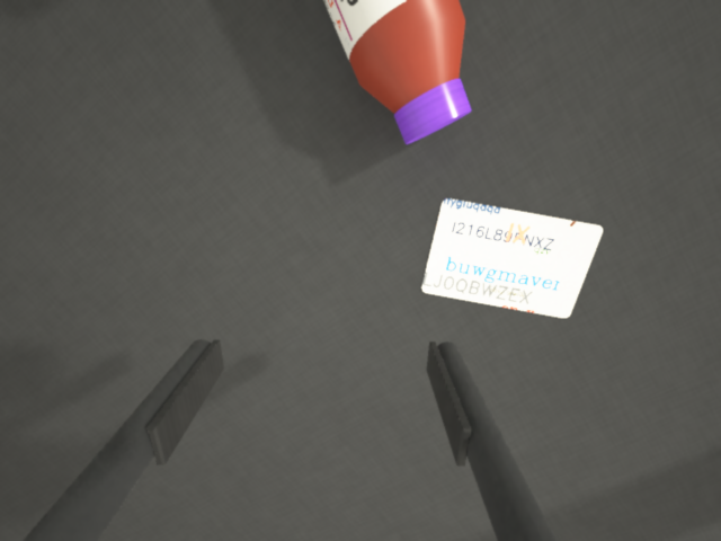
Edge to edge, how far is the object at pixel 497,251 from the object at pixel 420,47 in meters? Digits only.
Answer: 0.034
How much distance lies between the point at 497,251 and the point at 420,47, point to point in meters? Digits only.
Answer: 0.107
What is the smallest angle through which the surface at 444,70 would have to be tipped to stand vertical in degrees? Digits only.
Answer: 52
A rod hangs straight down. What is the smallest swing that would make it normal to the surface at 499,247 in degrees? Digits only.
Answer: 0
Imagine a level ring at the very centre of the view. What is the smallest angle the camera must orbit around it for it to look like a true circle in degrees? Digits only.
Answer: 17
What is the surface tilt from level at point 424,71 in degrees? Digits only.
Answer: 28
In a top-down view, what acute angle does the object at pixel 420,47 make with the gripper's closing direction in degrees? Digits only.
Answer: 64
